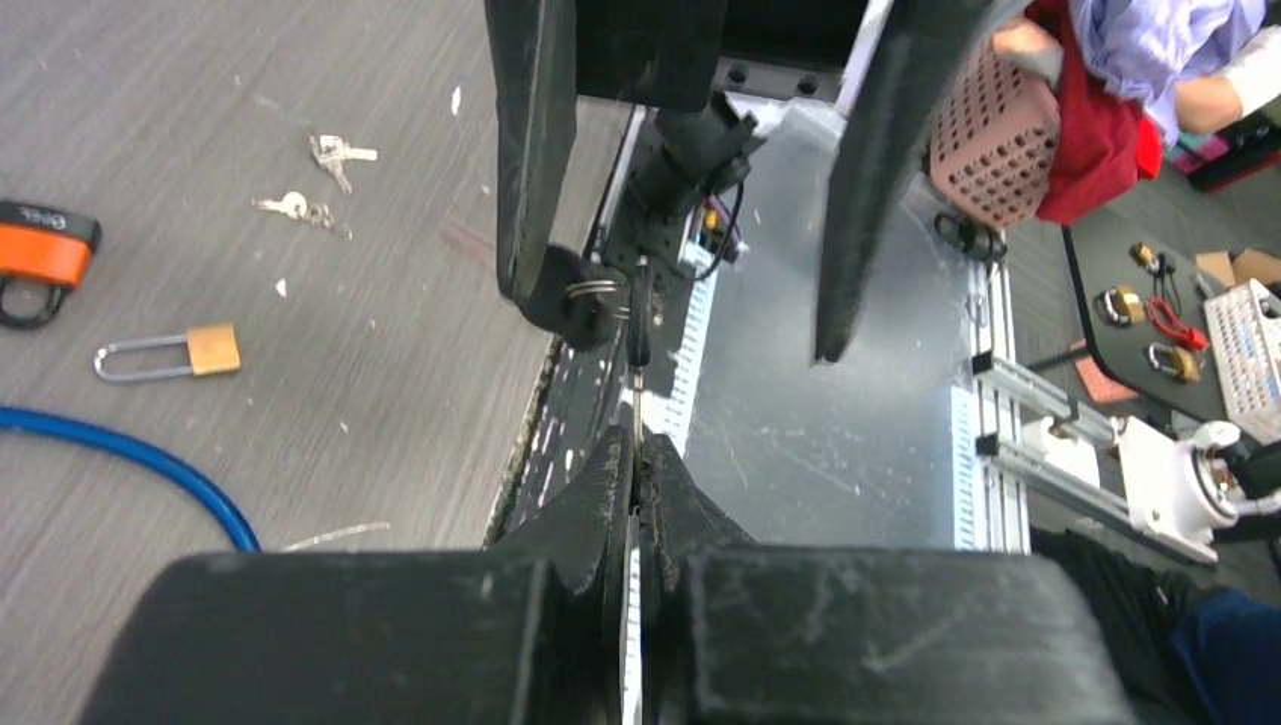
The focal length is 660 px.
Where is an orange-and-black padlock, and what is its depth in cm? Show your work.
Pixel: (50, 237)
Edge pixels: (50, 209), (50, 319)
Size in pixels = 319 - 209 = 110 px
Actual size ≈ 6.5 cm
Depth = focal length × actual size / size in pixels = 660 × 6.5 / 110 = 39.0 cm
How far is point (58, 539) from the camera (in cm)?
34.7
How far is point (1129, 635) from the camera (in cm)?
84.6
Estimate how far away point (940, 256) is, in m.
0.857
